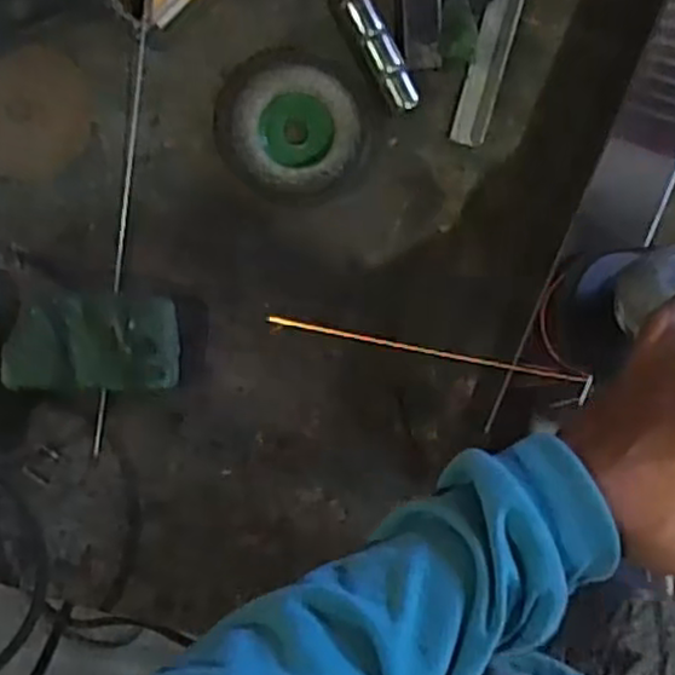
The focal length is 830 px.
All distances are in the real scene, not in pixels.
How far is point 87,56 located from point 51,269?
0.445 feet

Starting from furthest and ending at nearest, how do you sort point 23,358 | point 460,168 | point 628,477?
point 460,168 > point 23,358 > point 628,477

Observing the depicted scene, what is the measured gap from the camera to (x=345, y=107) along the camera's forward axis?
1.731 ft

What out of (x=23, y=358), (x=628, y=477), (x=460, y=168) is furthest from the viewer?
(x=460, y=168)

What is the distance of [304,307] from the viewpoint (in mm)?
546

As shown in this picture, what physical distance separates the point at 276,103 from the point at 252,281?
116mm

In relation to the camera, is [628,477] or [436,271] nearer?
[628,477]

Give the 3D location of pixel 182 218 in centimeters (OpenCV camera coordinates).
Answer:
(-9.9, -7.6, 53.2)

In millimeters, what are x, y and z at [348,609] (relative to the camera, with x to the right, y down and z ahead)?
(4, 103, 319)

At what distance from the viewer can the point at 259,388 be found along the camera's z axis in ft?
1.796

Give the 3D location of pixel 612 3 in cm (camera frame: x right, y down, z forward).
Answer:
(18.5, -22.5, 55.0)

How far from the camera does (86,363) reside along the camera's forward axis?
511 millimetres

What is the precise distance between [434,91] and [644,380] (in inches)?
10.16

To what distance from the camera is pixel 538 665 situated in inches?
18.98

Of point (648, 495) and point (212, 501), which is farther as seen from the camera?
point (212, 501)

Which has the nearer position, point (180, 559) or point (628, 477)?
point (628, 477)

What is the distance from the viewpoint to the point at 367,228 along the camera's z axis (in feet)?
1.809

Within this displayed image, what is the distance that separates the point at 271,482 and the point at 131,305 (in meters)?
0.149

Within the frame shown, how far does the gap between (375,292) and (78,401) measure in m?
0.202

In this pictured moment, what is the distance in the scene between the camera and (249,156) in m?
0.518

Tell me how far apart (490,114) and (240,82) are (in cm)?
16.5

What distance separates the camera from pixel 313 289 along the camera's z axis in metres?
0.547

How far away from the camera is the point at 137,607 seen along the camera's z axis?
555mm
